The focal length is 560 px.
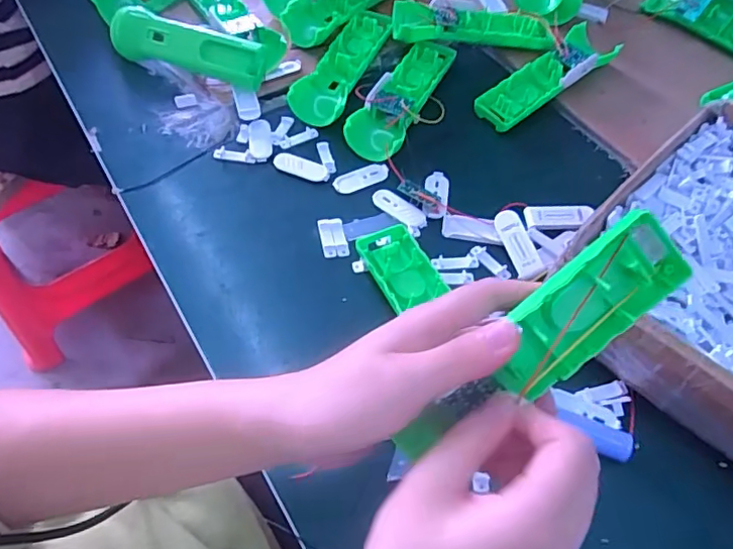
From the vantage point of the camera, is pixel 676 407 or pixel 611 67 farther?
pixel 611 67

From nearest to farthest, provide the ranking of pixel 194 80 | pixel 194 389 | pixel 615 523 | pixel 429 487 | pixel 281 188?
pixel 429 487, pixel 194 389, pixel 615 523, pixel 281 188, pixel 194 80

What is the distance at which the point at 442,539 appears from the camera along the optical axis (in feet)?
0.70

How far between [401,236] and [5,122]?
2.163 ft

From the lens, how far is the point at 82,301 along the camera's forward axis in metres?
1.11

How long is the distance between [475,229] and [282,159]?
0.18 metres

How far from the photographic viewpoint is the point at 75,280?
1101 millimetres

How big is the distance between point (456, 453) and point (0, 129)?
0.83 metres

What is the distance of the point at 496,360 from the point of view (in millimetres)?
239

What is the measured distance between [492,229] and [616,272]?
0.619 feet

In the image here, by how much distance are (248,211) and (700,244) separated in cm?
34.3

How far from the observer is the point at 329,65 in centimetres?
54.1

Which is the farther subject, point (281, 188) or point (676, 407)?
point (281, 188)

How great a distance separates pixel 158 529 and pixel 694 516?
355 millimetres

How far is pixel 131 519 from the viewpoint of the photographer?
400 mm

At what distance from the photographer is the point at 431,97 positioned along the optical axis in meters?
0.54

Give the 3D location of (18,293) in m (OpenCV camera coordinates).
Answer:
(-0.662, 0.036, 1.069)

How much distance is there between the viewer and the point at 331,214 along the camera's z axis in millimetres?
461

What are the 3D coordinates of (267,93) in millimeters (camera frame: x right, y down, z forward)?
(-95, -173, 535)

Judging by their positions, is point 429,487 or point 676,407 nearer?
point 429,487

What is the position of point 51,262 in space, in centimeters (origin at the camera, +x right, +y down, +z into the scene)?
(-73.2, -2.7, 130.8)

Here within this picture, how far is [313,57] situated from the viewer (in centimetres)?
56.8

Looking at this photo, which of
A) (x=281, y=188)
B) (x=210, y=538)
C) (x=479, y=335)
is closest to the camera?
(x=479, y=335)
